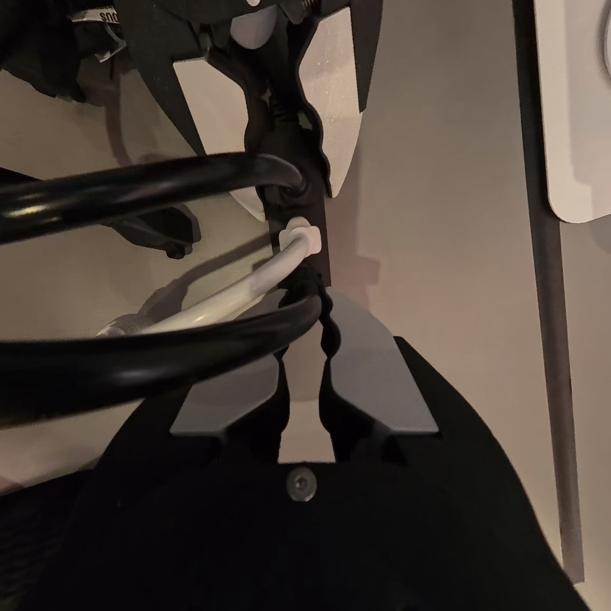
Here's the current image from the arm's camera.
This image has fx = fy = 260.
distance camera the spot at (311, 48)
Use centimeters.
11.0 cm.

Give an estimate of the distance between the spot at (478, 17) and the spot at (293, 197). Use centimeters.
18.3 cm.

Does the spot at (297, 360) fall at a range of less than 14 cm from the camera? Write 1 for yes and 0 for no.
0

